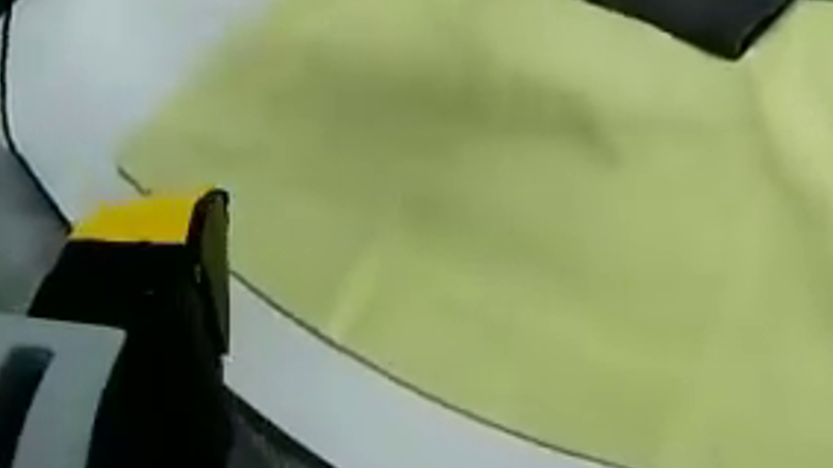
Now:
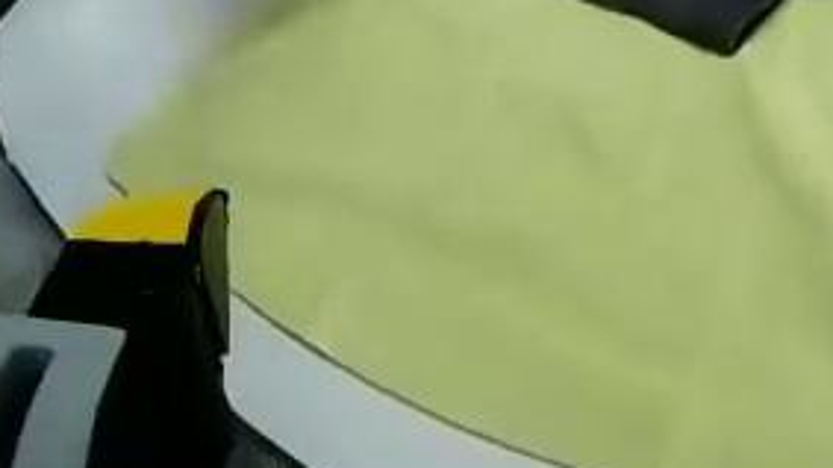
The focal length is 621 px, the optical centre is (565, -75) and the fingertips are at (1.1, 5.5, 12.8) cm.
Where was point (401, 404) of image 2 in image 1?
[410, 392]
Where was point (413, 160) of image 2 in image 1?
[426, 157]
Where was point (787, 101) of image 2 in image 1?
[790, 105]
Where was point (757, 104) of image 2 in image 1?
[762, 107]
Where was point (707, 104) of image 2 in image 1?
[713, 106]
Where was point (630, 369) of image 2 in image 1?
[636, 360]
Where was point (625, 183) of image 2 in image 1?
[633, 182]
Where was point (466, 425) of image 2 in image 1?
[472, 411]
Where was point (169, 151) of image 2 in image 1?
[181, 144]
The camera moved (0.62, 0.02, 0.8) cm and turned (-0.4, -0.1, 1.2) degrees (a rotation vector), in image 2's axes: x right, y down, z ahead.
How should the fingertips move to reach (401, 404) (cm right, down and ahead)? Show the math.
In image 1: (410, 392)
Lens distortion: too large to triangulate
Estimated depth: about 15.7 cm
Right of the camera: about -5.5 cm
Down from the camera: about 16.1 cm
From the fingertips = (right, down, depth) - fingertips = (-5.5, 16.1, 15.7) - (1.1, 5.5, 12.8) = (-6.6, 10.6, 2.9) cm
Between the fingers? no
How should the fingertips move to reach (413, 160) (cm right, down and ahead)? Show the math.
In image 1: (426, 157)
Lens distortion: too large to triangulate
Estimated depth: about 24.3 cm
Right of the camera: about -6.4 cm
Down from the camera: about 9.9 cm
From the fingertips = (right, down, depth) - fingertips = (-6.4, 9.9, 24.3) - (1.1, 5.5, 12.8) = (-7.5, 4.4, 11.5) cm
Between the fingers? no
